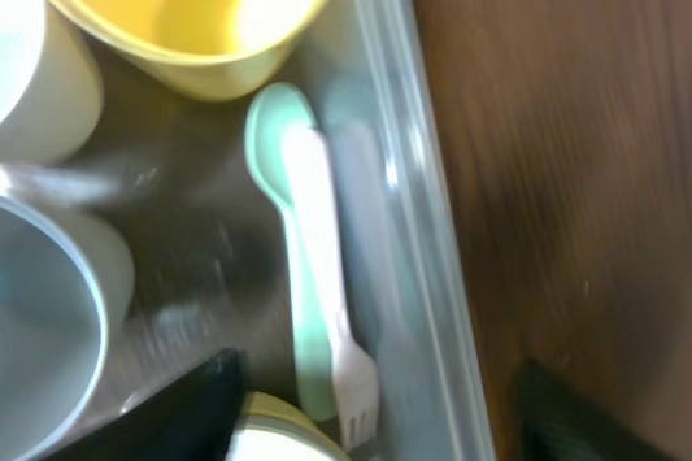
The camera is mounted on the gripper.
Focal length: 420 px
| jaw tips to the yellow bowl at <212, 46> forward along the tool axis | 133 millimeters |
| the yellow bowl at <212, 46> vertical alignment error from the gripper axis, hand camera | 69 millimeters up |
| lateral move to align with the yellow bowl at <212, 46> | 73 millimeters left |
